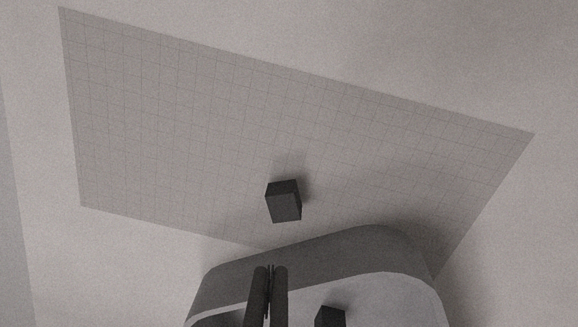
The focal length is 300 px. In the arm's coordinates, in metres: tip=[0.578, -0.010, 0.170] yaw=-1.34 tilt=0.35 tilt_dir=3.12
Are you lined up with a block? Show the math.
Block: at (283, 201)
Going straight down, the gripper lands at: (290, 158)
Error right in the image: about -0.005 m
Error up in the image: about -0.033 m
Image right, in the arm's axes = (cos(yaw), sin(yaw)) = (cos(-1.34), sin(-1.34)) = (0.229, -0.973)
Image up, in the arm's axes = (-sin(yaw), cos(yaw)) = (0.973, 0.229)
Move = error right * image right + error up * image up = -0.005 * (0.229, -0.973) + (-0.033) * (0.973, 0.229) = (-0.033, -0.003) m
Goal = tip + move = (0.578, -0.010) + (-0.033, -0.003) = (0.545, -0.013) m
Distance to move = sqrt((-0.033)^2 + (-0.003)^2) = 0.033 m
Lined up (within 0.02 m)? 0.033 >= 0.02, so no
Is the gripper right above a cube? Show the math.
Cube: at (330, 317)
Going straight down, the gripper lands at: (290, 158)
Error right in the image: about 0.048 m
Error up in the image: about -0.210 m
Image right, in the arm's axes = (cos(yaw), sin(yaw)) = (cos(-1.34), sin(-1.34)) = (0.229, -0.973)
Image up, in the arm's axes = (-sin(yaw), cos(yaw)) = (0.973, 0.229)
Move = error right * image right + error up * image up = 0.048 * (0.229, -0.973) + (-0.210) * (0.973, 0.229) = (-0.193, -0.095) m
Goal = tip + move = (0.578, -0.010) + (-0.193, -0.095) = (0.385, -0.105) m
Distance to move = sqrt((-0.193)^2 + (-0.095)^2) = 0.215 m
Lined up (within 0.02 m)? 0.215 >= 0.02, so no
